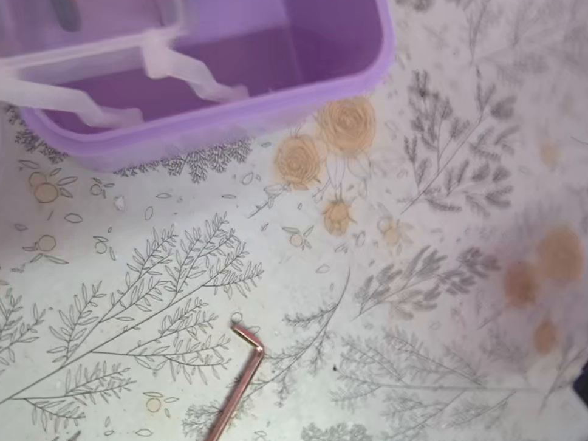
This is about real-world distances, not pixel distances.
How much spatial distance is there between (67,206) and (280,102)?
0.12 meters

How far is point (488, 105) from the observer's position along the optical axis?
0.31 metres

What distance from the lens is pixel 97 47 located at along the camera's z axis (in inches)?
4.53

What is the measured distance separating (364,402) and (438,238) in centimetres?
10.9

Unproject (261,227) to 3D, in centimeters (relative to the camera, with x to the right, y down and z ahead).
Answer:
(-2.1, 0.5, 23.7)

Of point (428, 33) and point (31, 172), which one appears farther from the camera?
point (428, 33)

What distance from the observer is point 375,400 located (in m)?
0.26

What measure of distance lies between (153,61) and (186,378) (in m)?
0.15

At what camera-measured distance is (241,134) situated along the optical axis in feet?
0.72

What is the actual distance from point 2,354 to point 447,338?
0.859 ft

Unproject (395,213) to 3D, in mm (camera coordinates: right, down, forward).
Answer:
(60, -3, 274)

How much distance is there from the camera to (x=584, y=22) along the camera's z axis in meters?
0.35

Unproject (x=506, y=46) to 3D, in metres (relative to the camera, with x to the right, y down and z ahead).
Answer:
(0.142, -0.111, 0.323)

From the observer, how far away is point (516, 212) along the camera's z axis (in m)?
0.31

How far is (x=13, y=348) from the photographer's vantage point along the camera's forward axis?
17.8cm

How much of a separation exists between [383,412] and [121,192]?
0.651 ft

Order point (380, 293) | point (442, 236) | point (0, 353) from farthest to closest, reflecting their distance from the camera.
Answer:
1. point (442, 236)
2. point (380, 293)
3. point (0, 353)

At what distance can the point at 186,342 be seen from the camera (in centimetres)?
21.3

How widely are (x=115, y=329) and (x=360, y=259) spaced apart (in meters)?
0.15

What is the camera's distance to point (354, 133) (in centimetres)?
26.7

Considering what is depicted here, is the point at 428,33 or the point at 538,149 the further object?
the point at 538,149

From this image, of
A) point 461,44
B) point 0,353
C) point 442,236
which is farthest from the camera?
point 461,44
